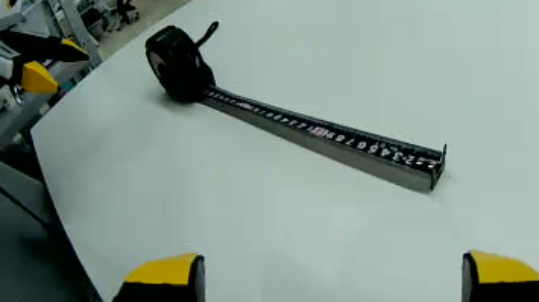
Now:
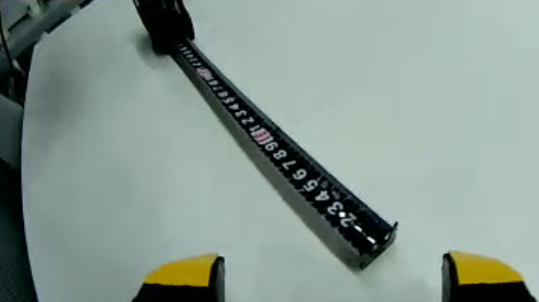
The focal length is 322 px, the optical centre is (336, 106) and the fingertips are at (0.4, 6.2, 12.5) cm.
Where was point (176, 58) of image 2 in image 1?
[207, 102]
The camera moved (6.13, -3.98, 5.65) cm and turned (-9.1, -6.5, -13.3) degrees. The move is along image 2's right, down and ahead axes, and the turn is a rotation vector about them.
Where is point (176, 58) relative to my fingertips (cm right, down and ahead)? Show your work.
Same point in image 1: (207, 102)
Lens distortion: too large to triangulate
Depth by eye ≈ 28.4 cm
Right of the camera ≈ -15.6 cm
Down from the camera ≈ -4.7 cm
From the fingertips = (right, down, depth) − fingertips = (-15.6, -4.7, 28.4) − (0.4, 6.2, 12.5) = (-16.0, -10.9, 15.9) cm
Would the fingertips close on that exact spot? no
